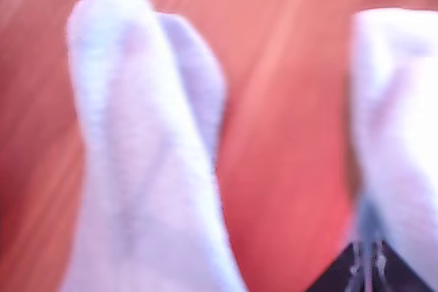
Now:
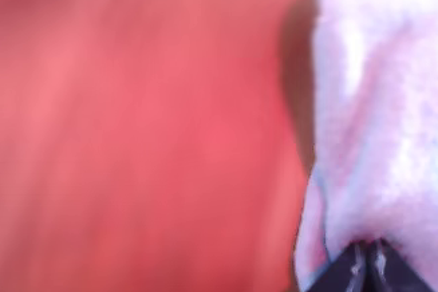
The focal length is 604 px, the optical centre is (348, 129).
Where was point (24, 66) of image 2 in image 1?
hidden
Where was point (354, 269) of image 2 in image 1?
on the gripper
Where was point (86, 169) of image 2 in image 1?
hidden
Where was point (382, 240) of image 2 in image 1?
moved
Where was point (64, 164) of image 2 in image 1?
hidden
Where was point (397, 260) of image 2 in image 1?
on the gripper
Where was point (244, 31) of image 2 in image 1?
out of view
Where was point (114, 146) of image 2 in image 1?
out of view
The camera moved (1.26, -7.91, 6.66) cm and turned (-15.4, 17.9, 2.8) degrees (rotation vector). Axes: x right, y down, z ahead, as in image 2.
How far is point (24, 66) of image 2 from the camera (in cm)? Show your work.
In image 1: hidden, so can't triangulate
Depth ≈ 12.1 cm
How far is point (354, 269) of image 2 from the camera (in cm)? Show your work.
In image 1: it moves with the camera, so can't triangulate
Depth ≈ 11.5 cm
